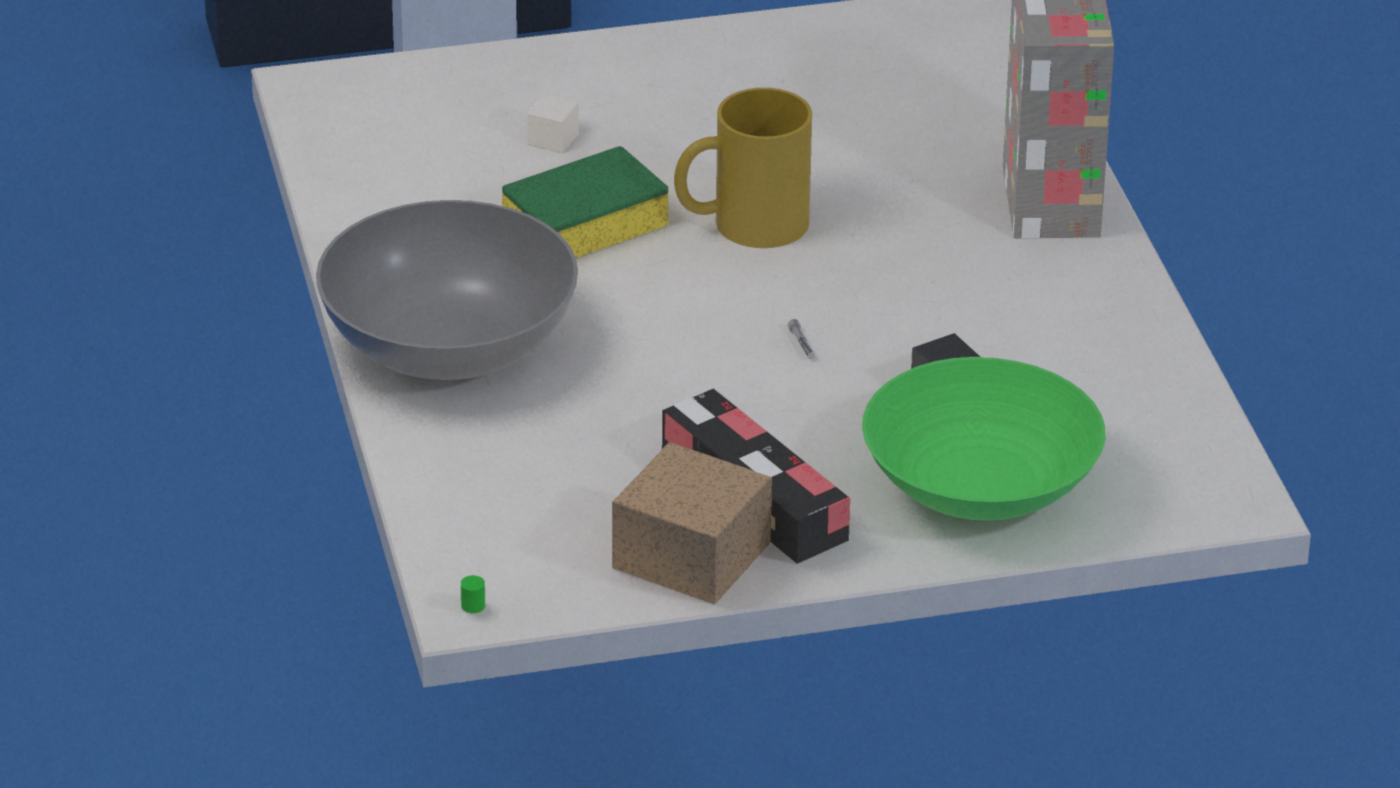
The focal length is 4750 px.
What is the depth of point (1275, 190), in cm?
493.5
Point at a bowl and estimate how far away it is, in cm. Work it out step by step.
Pixel: (983, 436)
Edges: (864, 439), (1105, 439)
Span in the image = 1105 - 864 = 241 px
Physical span ≈ 17.0 cm
Distance = focal length × physical span / span in the image = 4750 × 17.0 / 241 = 335.1 cm
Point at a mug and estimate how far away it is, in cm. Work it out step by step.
Pixel: (757, 168)
Edges: (740, 244), (744, 90)
Span in the image = √((744 - 740)² + (244 - 90)²) = 154 px
Physical span ≈ 11.7 cm
Distance = focal length × physical span / span in the image = 4750 × 11.7 / 154 = 360.9 cm
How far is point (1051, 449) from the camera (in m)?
3.387
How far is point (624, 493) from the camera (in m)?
3.264
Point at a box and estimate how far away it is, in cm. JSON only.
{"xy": [1057, 117], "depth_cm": 356.1}
